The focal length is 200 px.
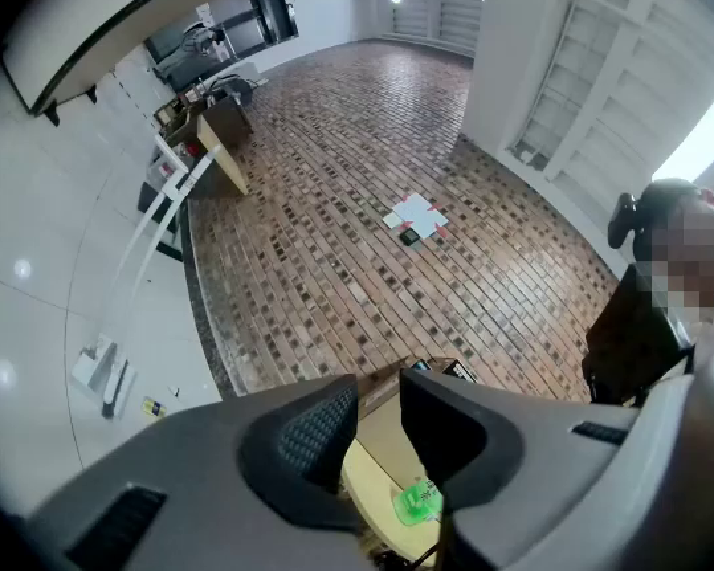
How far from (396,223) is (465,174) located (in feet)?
2.127

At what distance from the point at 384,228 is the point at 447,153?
841 millimetres

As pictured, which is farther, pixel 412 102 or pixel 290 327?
pixel 412 102

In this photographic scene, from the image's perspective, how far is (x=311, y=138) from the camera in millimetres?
1523

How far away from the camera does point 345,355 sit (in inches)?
36.12

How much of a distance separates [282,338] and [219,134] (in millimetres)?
1949

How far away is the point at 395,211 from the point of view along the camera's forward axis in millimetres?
1116

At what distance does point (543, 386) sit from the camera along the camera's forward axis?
0.678 meters

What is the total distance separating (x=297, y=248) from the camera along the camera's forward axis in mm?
1153

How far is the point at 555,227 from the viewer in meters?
0.893

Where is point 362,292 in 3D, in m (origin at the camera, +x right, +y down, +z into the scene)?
(0.026, 0.033, 0.998)

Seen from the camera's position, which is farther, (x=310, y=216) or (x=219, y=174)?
(x=219, y=174)

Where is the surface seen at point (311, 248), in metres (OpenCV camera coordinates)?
(-0.261, -0.212, 1.134)

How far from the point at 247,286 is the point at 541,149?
240.0 cm

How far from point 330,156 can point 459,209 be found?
1.040 m

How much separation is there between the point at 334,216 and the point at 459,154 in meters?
1.045

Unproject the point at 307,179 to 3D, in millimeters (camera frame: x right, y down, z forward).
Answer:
(-368, -761, 1334)

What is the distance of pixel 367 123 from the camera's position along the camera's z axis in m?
1.476

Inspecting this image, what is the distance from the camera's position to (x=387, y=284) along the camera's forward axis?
38.92 inches

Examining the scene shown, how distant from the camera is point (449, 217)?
104.1 cm

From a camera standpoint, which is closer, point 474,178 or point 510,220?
point 510,220
